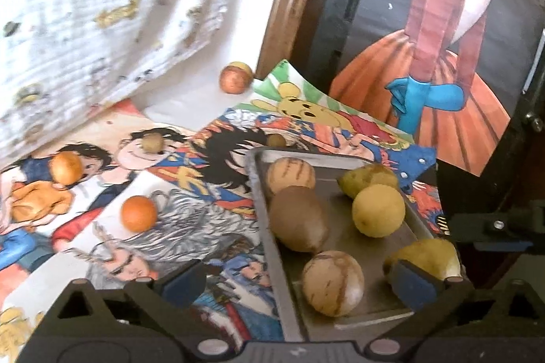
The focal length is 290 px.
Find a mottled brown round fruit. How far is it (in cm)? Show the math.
Location: (332, 276)
Edges: (302, 283), (363, 283)
Size in the image = 363 − 302 = 61 px
Actual size ≈ 4.5 cm
Depth = focal length × actual size / size in the image = 290 × 4.5 / 61 = 21.4 cm
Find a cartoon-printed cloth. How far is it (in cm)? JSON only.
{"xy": [91, 7], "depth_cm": 20.4}
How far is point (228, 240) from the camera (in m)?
0.249
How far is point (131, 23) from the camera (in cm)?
27.6
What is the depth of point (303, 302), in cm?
21.6
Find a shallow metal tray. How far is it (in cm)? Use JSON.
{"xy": [380, 309], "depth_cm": 22.7}
